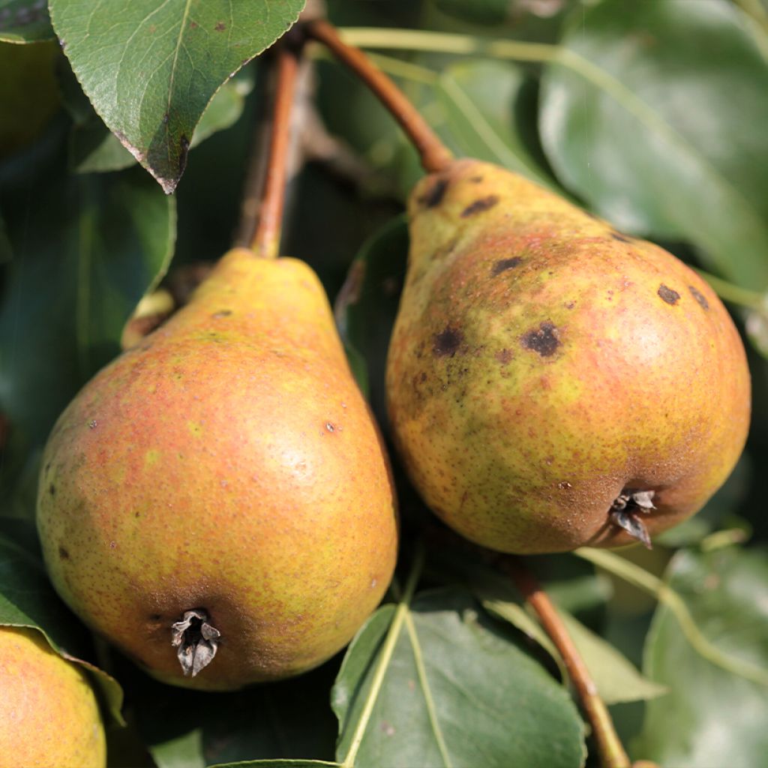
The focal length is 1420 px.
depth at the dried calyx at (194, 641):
0.226 meters
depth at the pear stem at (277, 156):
0.273 meters
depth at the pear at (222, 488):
0.217 meters
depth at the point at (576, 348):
0.222 meters
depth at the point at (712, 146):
0.301 meters
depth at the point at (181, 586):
0.219 meters
